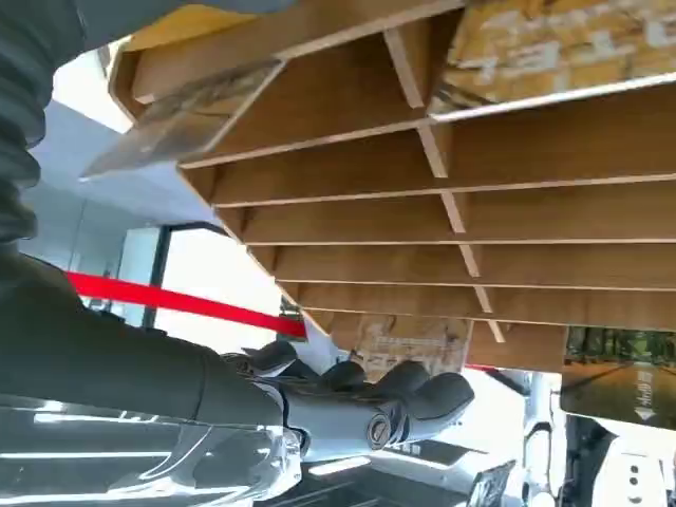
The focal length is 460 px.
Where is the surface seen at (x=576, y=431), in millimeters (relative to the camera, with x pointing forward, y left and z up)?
(1804, -959, -717)

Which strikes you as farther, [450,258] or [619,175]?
[450,258]

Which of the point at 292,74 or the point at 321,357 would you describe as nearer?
the point at 292,74

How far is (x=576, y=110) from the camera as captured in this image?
0.136 m

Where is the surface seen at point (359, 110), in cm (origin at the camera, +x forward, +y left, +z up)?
(13.7, -0.7, 4.3)

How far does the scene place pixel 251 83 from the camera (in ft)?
0.398

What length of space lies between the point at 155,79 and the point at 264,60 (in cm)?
4.7

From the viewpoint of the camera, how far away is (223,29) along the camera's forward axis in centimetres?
13.8

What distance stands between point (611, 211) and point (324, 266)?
12.0 centimetres

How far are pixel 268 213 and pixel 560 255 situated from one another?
0.411 ft

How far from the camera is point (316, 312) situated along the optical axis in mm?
255

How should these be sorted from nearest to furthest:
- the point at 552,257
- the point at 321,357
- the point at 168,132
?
the point at 168,132 → the point at 552,257 → the point at 321,357

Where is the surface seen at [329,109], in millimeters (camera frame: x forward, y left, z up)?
(143, 3, 45)

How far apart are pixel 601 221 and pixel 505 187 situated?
0.033 meters

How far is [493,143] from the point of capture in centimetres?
14.7

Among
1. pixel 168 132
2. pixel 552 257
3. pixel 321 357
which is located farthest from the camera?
pixel 321 357

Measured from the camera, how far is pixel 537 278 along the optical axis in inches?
6.86

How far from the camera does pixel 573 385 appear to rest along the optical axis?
0.173m

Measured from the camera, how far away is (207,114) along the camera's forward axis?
120 mm

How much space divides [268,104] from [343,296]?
117mm

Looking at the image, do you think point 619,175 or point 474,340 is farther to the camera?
point 474,340

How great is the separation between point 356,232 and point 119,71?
0.335 ft

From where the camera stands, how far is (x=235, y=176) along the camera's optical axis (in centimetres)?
19.2
